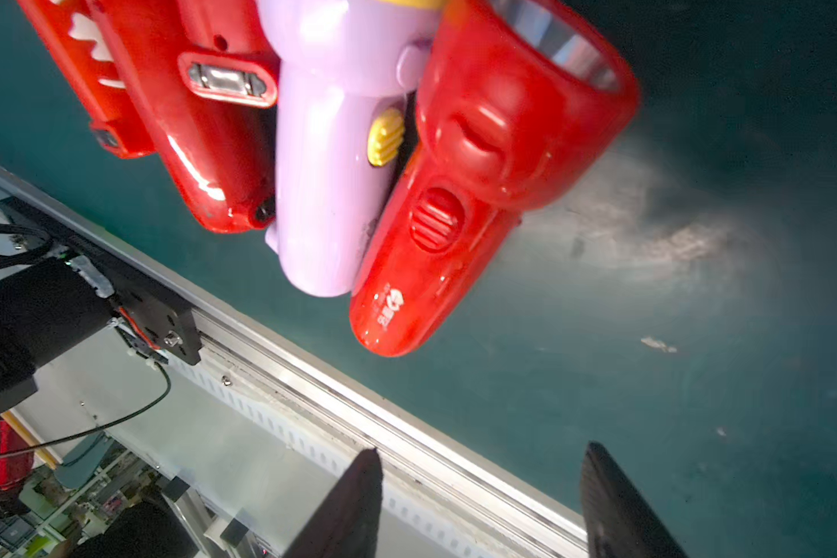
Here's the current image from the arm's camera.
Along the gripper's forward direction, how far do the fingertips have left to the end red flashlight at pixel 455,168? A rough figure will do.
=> 2 centimeters
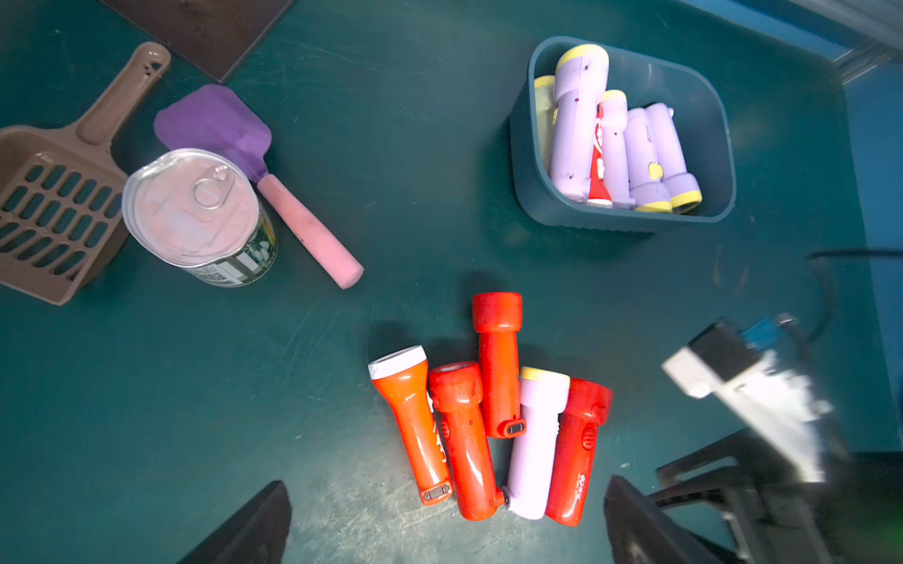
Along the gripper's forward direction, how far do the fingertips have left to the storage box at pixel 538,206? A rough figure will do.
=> 25 centimeters
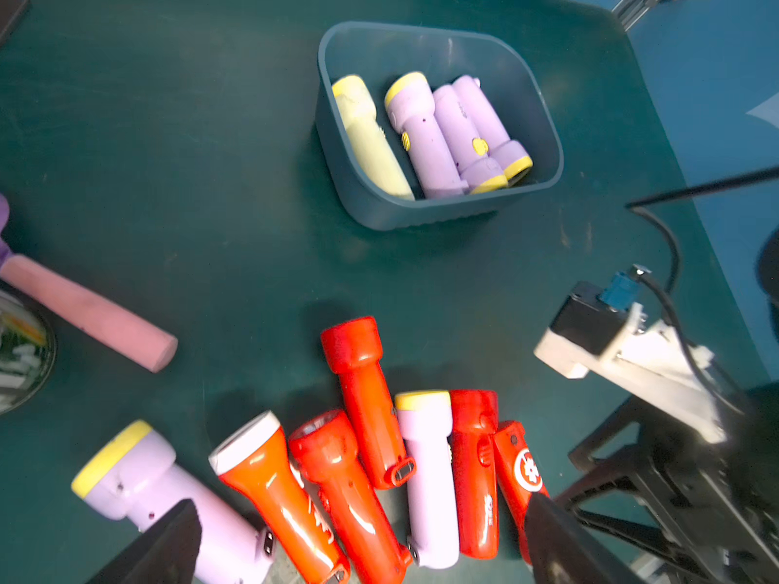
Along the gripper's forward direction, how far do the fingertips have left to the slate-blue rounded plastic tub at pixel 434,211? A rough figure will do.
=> 23 centimeters
